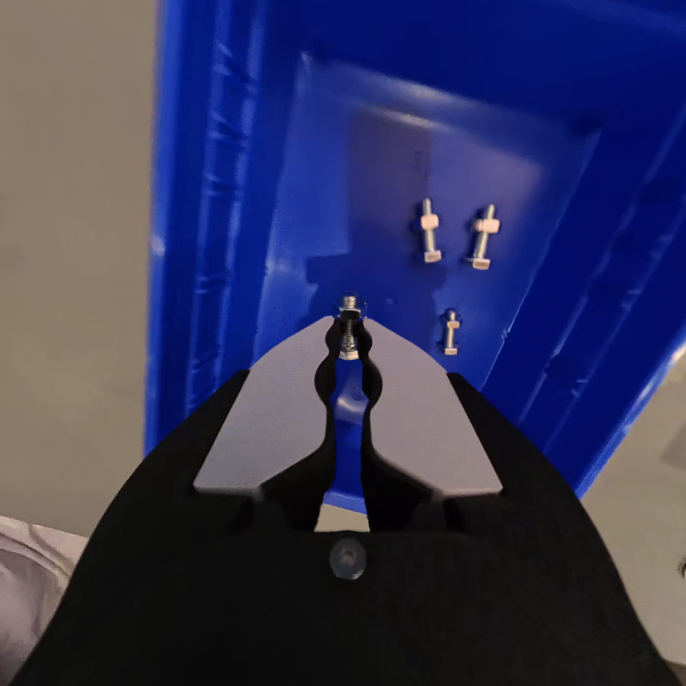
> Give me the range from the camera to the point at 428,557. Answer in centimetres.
4.8
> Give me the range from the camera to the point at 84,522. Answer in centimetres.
34.0
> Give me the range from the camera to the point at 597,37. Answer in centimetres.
11.9
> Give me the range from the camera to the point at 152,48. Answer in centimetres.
19.2
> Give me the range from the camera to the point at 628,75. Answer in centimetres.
13.2
